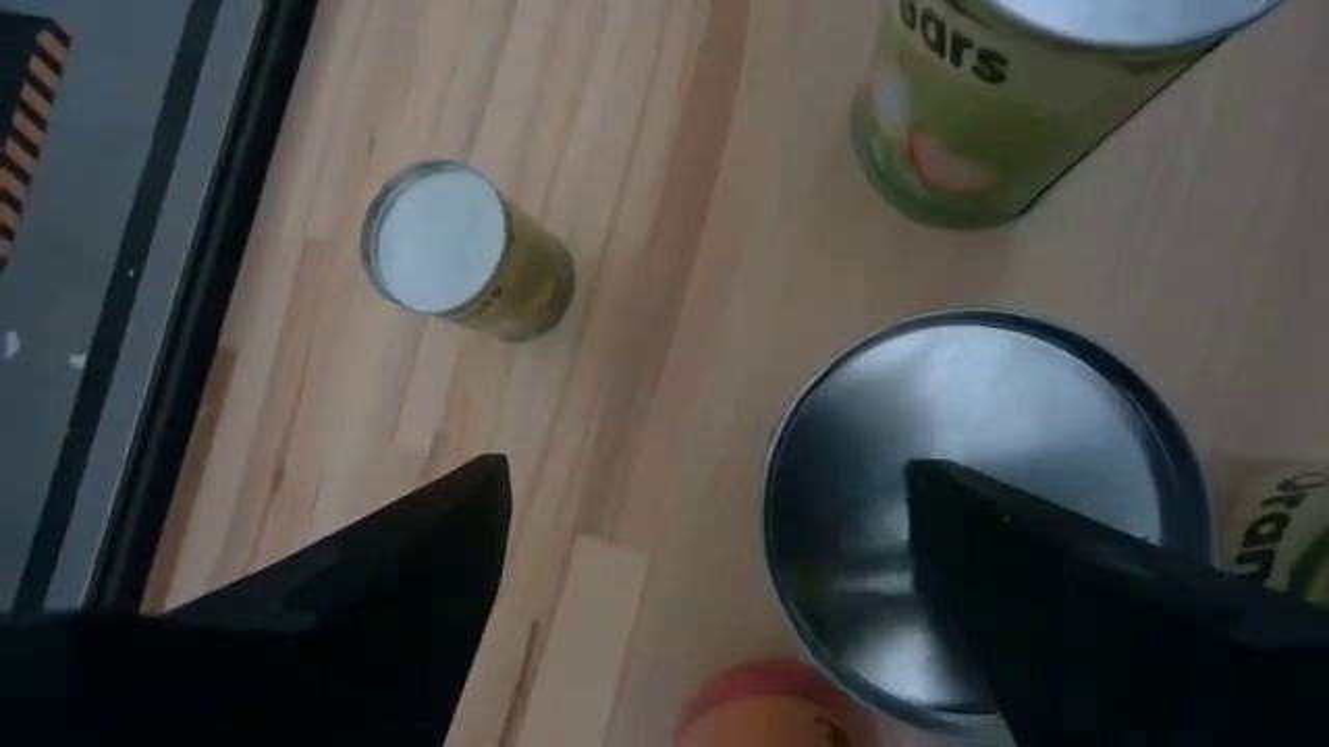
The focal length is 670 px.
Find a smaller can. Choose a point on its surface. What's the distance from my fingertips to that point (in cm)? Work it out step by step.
Where the fingertips would meet: pixel (731, 496), depth ≈ 11.0 cm
Smaller can: pixel (468, 266), depth ≈ 28.5 cm
Ahead = object depth - fingertip depth = 28.5 - 11.0 = 17.5 cm
Right of the fingertips ≈ -9.5 cm
Down from the fingertips ≈ -6.7 cm
Total distance = sqrt(ahead^2 + right^2 + down^2) = sqrt(17.5^2 + (-9.5)^2 + (-6.7)^2) = 21.0 cm
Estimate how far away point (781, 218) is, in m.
0.36
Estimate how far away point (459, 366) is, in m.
0.38
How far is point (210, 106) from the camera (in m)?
0.40
